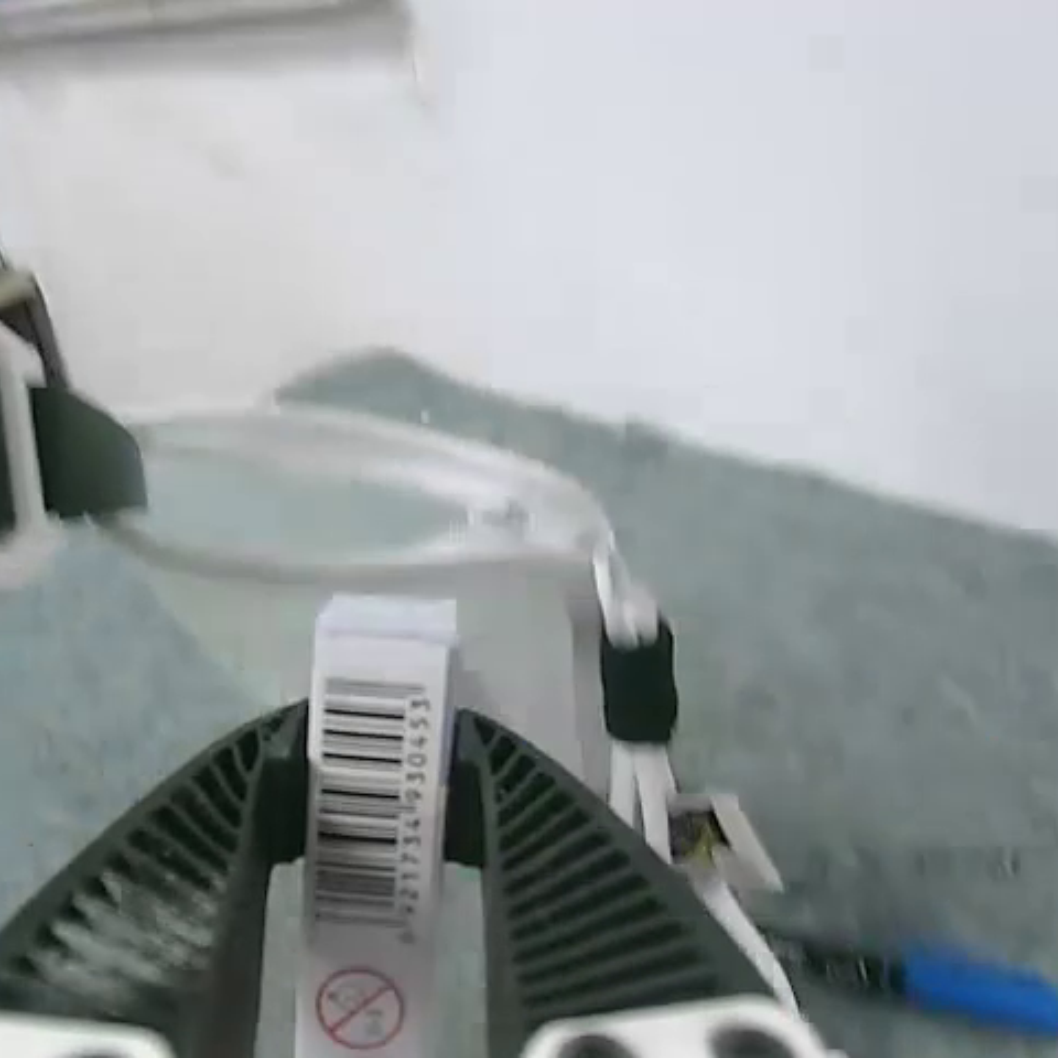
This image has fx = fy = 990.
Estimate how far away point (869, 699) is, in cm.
36.4
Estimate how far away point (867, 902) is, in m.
0.311
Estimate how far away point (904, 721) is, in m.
0.354
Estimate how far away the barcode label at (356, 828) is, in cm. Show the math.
Real size ≈ 1.6 cm
Opposite edges: (308, 826), (444, 832)
Size in pixels = √((444 − 308)² + (832 − 826)²) = 136 px
Depth = focal length × real size ÷ size in pixels = 990 × 1.6 ÷ 136 = 11.6 cm
